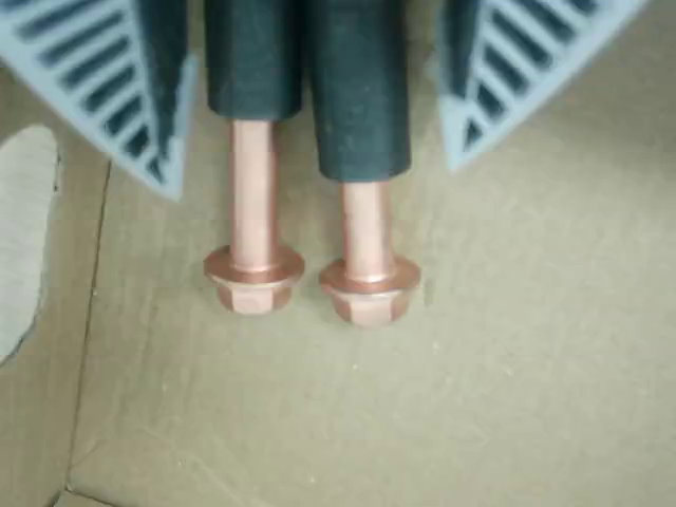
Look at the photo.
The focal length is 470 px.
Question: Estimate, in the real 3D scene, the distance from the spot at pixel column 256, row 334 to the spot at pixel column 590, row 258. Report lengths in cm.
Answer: 8.3 cm

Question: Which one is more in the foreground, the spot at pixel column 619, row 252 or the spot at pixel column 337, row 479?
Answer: The spot at pixel column 619, row 252

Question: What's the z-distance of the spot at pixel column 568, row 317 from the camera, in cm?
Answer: 11.2 cm

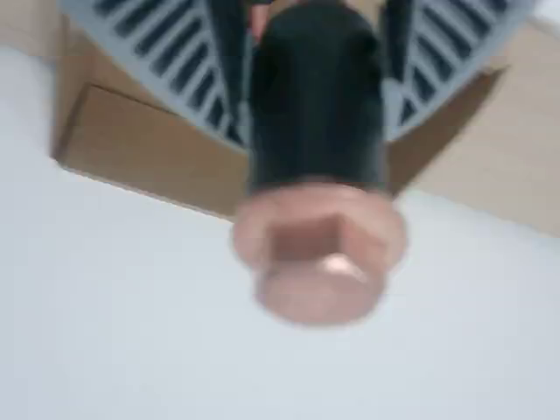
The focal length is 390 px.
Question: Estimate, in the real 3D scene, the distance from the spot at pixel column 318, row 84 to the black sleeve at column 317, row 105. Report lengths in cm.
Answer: 0.7 cm

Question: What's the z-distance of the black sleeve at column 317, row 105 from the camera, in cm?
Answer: 10.2 cm

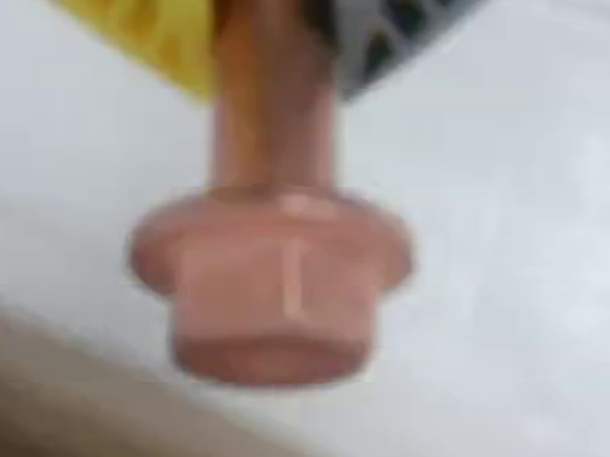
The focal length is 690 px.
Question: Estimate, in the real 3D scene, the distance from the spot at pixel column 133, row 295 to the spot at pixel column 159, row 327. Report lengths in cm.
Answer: 1.4 cm

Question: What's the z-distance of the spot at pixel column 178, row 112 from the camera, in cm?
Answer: 23.1 cm

